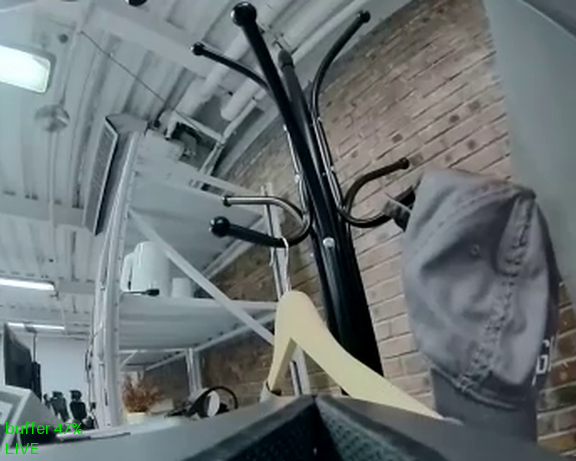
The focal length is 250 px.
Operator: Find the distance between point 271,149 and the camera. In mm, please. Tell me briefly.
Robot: The camera depth at point 271,149 is 1445 mm.
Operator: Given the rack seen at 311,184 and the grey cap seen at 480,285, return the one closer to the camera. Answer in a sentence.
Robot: Between the rack seen at 311,184 and the grey cap seen at 480,285, the one that comes first in depth is the grey cap.
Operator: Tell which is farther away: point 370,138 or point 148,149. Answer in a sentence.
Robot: Given point 370,138 and point 148,149, the farther one from the lens is point 148,149.
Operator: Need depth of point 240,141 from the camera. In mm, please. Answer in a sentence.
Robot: The estimated depth of point 240,141 from the camera is 1668 mm.
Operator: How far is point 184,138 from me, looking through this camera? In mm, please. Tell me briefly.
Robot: In camera coordinates, point 184,138 has a depth of 1597 mm.
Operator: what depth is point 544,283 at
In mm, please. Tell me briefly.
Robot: The camera is separated from point 544,283 by 118 mm.
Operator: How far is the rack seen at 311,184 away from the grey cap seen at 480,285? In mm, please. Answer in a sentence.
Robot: The segment joining the rack seen at 311,184 and the grey cap seen at 480,285 has a length of 215 mm.
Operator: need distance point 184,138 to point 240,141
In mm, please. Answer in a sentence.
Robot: Taking depth into account, point 184,138 and point 240,141 are 355 mm apart.
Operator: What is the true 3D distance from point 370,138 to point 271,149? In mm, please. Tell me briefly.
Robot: The distance separating point 370,138 and point 271,149 is roughly 659 mm.
